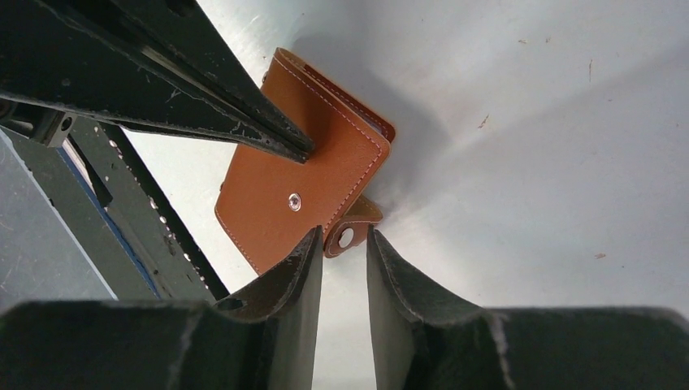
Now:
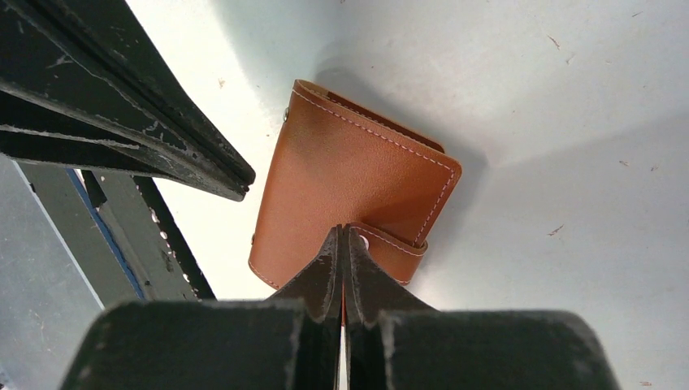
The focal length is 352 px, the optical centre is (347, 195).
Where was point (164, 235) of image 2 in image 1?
[163, 219]
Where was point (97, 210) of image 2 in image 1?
[105, 210]
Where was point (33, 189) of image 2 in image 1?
[52, 204]
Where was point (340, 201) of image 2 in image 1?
hidden
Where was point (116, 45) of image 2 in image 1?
moved
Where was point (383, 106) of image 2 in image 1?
[318, 48]
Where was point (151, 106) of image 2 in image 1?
moved
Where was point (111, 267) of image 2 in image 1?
[123, 263]
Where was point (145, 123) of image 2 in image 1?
moved
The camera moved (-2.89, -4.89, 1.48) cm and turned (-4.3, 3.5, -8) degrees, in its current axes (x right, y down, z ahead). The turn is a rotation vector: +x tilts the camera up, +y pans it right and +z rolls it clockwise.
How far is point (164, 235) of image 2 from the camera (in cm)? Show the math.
Match in image 1: (163, 219)
Lens distortion: small
Corrected for the turn = (163, 219) rotated by (4.3, -3.5, 8) degrees = (135, 165)
Disparity in y = 165 - 235 = -70 px
Pixels from centre = 165 - 195 = -30 px
Depth = (focal length * move down - pixels from centre * move ahead) / disparity = (352 * (-4.89) - (-30) * 1.48) / (-70) = (-1721.28 - (-44.4)) / (-70) = -1676.88 / (-70) = 24.0 cm
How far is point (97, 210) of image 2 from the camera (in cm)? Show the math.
Match in image 1: (105, 210)
Lens distortion: small
Corrected for the turn = (105, 210) rotated by (4.3, -3.5, 8) degrees = (73, 147)
Disparity in y = 147 - 210 = -63 px
Pixels from centre = 147 - 195 = -48 px
Depth = (focal length * move down - pixels from centre * move ahead) / disparity = (352 * (-4.89) - (-48) * 1.48) / (-63) = (-1721.28 - (-71.04)) / (-63) = -1650.24 / (-63) = 26.2 cm
